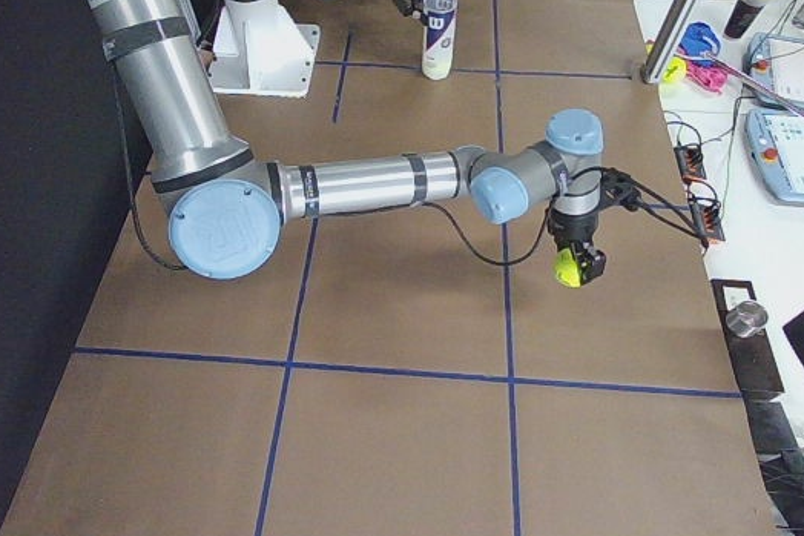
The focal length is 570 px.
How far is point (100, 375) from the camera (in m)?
1.011
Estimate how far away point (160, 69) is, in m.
0.584
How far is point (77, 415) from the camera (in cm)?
97.4
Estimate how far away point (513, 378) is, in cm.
100.9
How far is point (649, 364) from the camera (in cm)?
102.8
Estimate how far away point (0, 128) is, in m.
0.907
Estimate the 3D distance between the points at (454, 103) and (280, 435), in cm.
84.9
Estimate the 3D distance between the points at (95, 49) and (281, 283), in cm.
62.8
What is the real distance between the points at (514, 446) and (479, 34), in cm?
106.4
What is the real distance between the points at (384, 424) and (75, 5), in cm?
97.2
